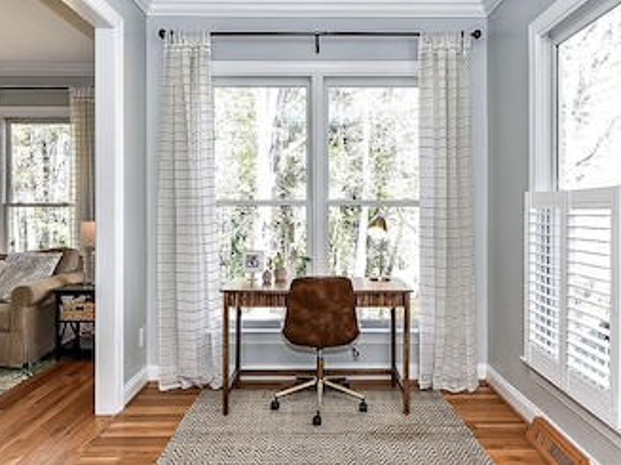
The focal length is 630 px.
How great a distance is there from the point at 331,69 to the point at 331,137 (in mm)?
479

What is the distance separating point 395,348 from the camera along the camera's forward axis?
4397 millimetres

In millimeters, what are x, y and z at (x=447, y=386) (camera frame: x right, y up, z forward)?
(907, -1018, 4208)

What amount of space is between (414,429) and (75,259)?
140 inches

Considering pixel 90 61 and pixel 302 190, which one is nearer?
pixel 302 190

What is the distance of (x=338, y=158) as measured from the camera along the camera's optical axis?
4.52 m

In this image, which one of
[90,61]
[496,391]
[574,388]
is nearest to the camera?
[574,388]

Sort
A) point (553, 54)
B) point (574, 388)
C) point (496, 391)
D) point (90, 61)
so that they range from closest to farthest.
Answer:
point (574, 388), point (553, 54), point (496, 391), point (90, 61)

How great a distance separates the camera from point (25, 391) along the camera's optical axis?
167 inches

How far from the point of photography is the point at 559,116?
11.0 feet

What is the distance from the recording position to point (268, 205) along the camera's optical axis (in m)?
4.52

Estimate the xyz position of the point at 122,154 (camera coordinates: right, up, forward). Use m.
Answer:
(-1.14, 0.47, 3.78)

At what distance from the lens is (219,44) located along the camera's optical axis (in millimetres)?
4378

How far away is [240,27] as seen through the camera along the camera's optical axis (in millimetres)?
4306

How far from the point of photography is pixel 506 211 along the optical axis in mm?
3935

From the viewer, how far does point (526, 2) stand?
3543 millimetres

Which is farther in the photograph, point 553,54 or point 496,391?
point 496,391

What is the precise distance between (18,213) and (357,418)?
430 centimetres

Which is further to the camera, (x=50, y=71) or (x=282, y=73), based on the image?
(x=50, y=71)

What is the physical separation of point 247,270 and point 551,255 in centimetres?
185

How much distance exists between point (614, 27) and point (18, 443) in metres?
3.54

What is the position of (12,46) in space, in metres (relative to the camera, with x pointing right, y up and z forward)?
(-2.63, 1.64, 5.48)

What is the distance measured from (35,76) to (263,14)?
306 cm
